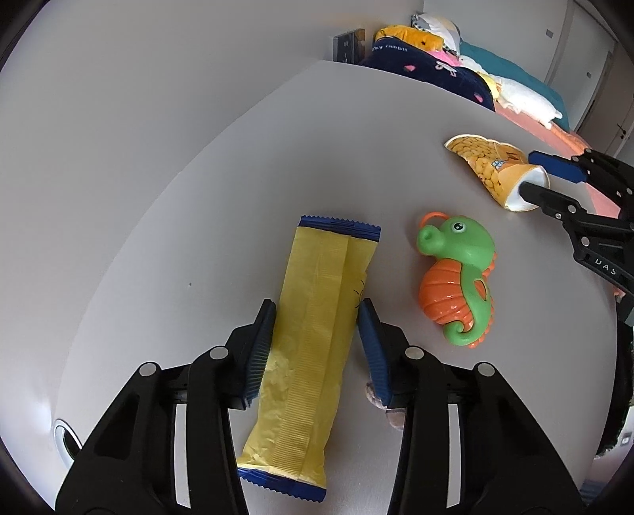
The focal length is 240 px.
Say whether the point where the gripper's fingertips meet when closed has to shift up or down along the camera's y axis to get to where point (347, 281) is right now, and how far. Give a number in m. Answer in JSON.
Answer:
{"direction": "up", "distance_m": 0.022}

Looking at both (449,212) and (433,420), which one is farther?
(449,212)

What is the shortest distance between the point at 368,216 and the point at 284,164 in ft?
0.255

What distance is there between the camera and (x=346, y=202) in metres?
0.162

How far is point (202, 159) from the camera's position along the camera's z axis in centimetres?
18.8

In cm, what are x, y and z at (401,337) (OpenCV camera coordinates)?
(3.1, 3.1, 8.3)

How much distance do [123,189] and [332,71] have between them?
0.311 m

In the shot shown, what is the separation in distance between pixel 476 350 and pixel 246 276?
0.467 ft

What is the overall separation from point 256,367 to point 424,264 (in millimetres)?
112

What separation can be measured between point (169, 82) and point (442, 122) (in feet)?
0.888

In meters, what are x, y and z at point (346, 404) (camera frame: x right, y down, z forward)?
(0.013, 0.074, 0.103)

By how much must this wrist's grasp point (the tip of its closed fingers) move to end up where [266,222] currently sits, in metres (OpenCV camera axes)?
(-0.034, -0.055, 0.024)

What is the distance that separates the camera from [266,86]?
0.232 m

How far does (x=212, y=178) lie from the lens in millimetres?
176

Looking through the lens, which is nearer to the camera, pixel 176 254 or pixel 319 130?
pixel 176 254

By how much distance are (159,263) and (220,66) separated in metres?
0.176

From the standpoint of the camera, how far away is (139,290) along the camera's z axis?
130 mm

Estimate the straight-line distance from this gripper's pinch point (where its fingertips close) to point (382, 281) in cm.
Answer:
4.1

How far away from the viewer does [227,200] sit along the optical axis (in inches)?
6.45

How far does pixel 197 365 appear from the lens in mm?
64

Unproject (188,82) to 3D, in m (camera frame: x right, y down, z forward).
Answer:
(-0.105, -0.137, 0.139)

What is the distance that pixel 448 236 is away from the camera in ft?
0.394

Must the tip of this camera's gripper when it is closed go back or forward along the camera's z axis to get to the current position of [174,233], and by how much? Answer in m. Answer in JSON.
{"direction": "forward", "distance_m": 0.021}

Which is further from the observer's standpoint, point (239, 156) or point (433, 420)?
point (239, 156)

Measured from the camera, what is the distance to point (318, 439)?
0.080m

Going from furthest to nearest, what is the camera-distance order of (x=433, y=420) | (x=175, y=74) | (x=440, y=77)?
(x=440, y=77), (x=175, y=74), (x=433, y=420)

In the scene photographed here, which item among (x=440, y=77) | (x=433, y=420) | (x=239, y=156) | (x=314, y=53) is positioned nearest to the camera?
(x=433, y=420)
